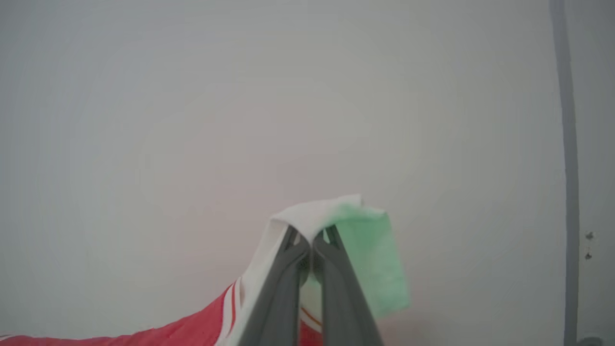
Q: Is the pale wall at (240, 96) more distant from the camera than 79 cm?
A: no
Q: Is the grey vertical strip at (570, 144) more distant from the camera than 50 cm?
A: no
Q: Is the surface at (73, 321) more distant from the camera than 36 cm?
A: yes
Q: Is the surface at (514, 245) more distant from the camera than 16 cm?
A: yes
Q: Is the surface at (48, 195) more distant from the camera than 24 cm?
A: yes
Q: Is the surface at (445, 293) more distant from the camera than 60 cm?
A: no
